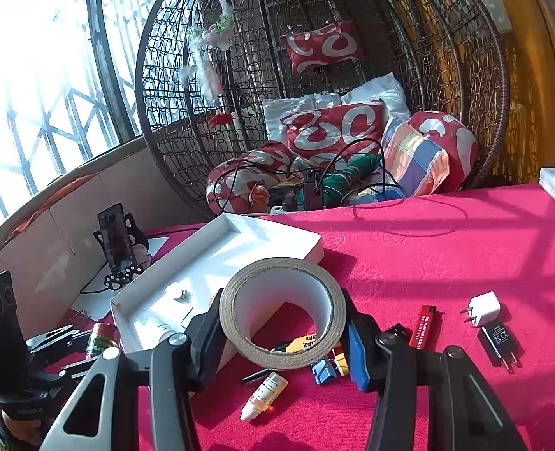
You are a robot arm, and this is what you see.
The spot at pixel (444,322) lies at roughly 194mm from the camera.
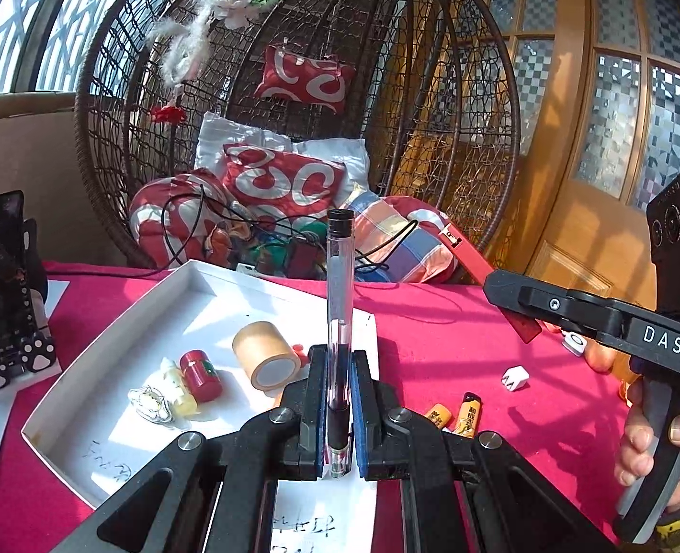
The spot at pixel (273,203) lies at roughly 772mm from the camera.
